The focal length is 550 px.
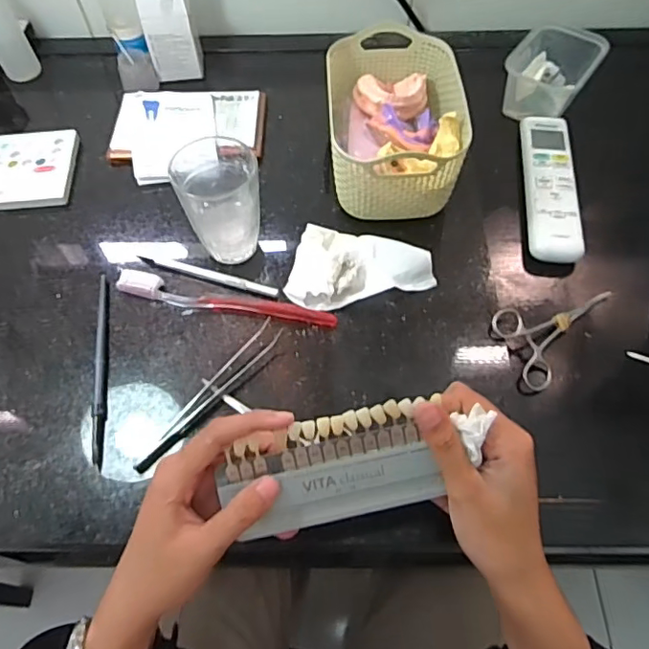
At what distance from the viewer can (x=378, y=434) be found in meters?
0.331

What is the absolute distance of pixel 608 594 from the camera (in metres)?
1.257

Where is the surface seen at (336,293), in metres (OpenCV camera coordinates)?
(0.010, -0.026, 0.453)

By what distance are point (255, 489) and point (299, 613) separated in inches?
16.76

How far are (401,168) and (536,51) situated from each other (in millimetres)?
268

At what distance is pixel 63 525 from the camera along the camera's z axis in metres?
0.372

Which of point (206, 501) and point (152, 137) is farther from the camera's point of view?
point (152, 137)

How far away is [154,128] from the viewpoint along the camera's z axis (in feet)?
1.767

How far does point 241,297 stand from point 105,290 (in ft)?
0.386

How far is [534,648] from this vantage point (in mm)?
320

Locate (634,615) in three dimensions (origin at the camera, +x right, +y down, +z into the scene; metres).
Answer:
(0.683, 0.641, 1.202)

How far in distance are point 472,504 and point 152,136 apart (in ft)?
1.449

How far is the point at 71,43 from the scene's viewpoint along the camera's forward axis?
2.269ft

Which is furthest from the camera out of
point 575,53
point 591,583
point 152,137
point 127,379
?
point 591,583

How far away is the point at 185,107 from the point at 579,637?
0.554 meters

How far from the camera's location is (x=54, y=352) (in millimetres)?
441

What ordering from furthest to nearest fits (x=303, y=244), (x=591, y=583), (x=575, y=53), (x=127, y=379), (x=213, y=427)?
(x=591, y=583), (x=575, y=53), (x=303, y=244), (x=127, y=379), (x=213, y=427)

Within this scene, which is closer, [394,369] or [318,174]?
[394,369]

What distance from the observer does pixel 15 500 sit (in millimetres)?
381

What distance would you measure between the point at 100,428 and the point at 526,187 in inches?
17.31

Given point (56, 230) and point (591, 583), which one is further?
point (591, 583)

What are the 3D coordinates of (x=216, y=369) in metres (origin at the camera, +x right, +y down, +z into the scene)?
(-0.084, 0.036, 0.427)

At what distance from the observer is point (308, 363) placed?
43.3 centimetres
